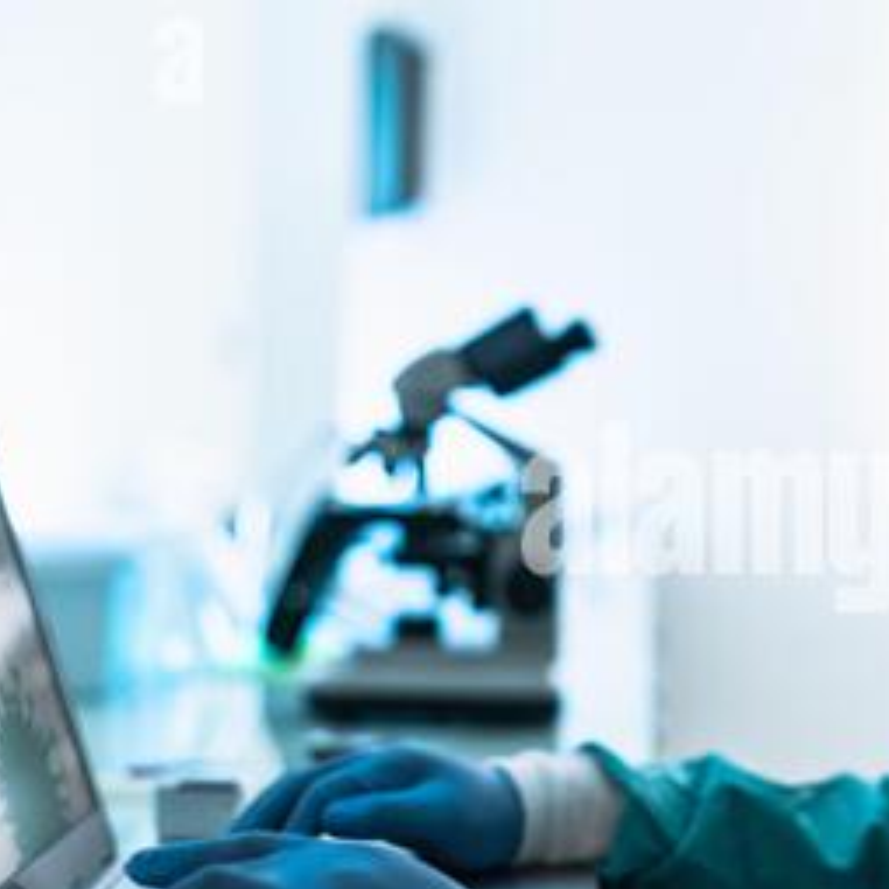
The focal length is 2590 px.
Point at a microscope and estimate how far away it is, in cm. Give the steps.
Location: (446, 551)
Edges: (400, 719), (519, 313)
Size in pixels = sqrt((519 - 400)^2 + (719 - 313)^2) = 423 px
True size: about 35.7 cm
Distance = focal length * true size / size in pixels = 2590 * 35.7 / 423 = 218.6 cm
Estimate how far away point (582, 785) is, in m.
1.581
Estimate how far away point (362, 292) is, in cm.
302.0
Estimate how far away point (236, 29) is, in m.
2.796
